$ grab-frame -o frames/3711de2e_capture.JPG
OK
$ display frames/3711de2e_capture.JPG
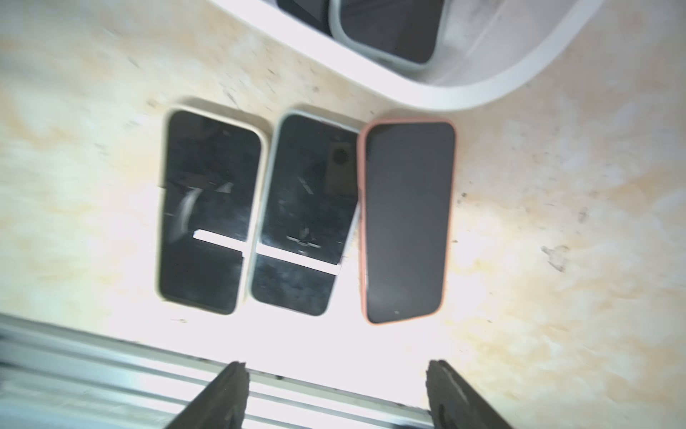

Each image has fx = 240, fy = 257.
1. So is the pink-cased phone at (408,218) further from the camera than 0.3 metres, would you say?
no
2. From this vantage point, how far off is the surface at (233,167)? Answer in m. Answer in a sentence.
Its depth is about 0.179 metres.
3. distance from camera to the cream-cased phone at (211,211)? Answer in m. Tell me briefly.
About 0.188 metres from the camera.
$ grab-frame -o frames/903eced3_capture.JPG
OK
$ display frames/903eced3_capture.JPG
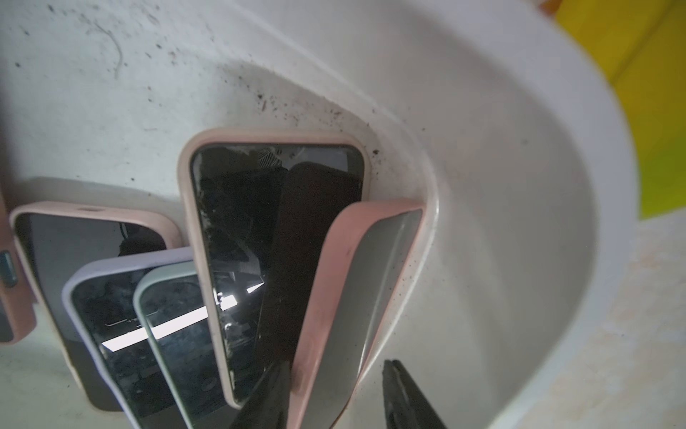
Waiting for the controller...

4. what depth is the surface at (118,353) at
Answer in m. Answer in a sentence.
It's roughly 0.140 metres from the lens.
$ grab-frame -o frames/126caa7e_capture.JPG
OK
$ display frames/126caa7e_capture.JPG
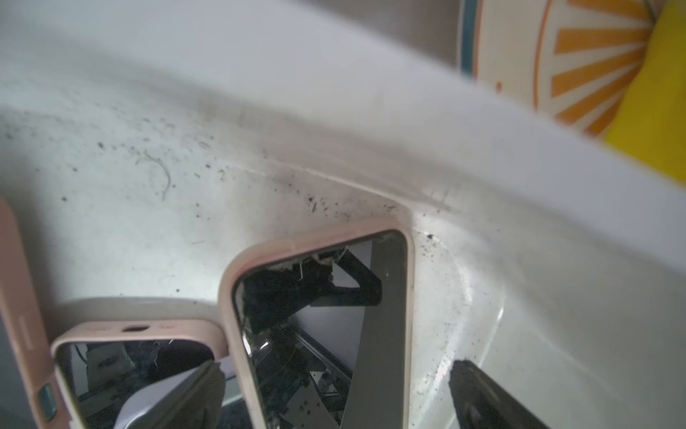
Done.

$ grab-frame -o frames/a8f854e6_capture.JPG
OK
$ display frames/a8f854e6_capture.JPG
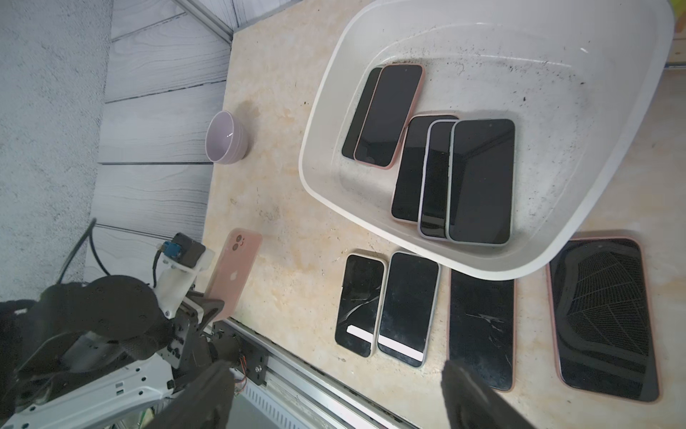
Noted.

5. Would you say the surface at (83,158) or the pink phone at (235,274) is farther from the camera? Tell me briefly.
Farther: the surface at (83,158)
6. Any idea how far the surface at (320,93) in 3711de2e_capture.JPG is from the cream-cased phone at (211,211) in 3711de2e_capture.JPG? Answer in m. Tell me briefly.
Estimated: 0.118 metres.
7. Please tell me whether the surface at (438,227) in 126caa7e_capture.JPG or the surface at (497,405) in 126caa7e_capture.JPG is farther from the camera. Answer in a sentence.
The surface at (438,227) in 126caa7e_capture.JPG is more distant.
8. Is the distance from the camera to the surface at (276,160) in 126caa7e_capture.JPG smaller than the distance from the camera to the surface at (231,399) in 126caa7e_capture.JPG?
yes
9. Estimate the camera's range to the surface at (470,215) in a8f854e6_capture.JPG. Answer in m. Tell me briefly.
0.305 metres, roughly.
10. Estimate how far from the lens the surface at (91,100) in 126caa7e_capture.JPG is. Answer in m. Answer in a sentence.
The surface at (91,100) in 126caa7e_capture.JPG sits about 0.086 metres away.
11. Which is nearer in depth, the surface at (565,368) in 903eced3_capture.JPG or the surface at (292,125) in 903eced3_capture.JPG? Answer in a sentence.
Pretty sure it's the surface at (292,125) in 903eced3_capture.JPG.
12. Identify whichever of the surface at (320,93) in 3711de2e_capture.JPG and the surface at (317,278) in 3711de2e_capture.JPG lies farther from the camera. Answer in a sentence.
The surface at (317,278) in 3711de2e_capture.JPG is more distant.
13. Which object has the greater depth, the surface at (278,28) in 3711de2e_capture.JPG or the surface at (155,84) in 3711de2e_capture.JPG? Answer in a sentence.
I think the surface at (155,84) in 3711de2e_capture.JPG.
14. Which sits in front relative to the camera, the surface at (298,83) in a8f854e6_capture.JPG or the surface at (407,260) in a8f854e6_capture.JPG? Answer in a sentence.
The closer one is the surface at (407,260) in a8f854e6_capture.JPG.
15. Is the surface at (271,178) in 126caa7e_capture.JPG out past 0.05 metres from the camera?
yes
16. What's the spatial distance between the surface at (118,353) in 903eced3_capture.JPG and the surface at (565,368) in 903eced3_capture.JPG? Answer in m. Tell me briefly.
Around 0.321 metres.
